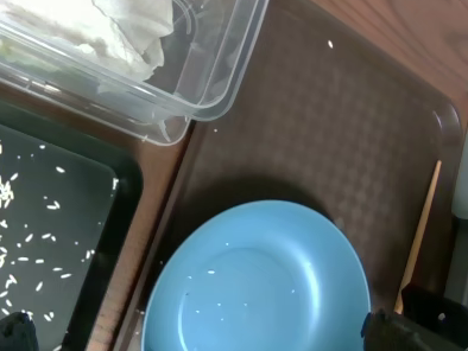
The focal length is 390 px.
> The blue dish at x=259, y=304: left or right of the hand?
right
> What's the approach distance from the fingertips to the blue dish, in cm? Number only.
19.2
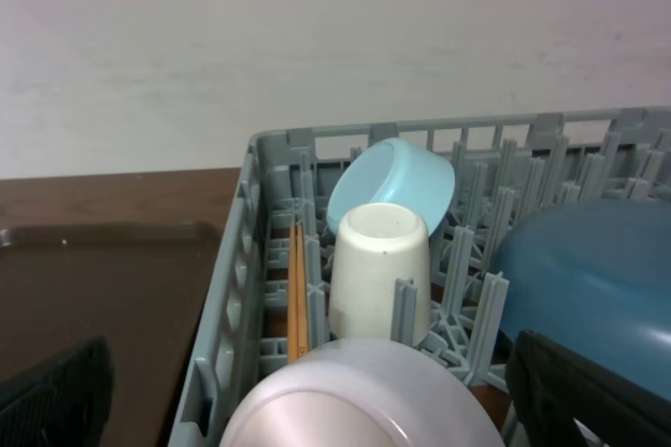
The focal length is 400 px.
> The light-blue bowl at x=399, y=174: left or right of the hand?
right
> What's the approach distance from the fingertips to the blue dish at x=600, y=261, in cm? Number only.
13.1
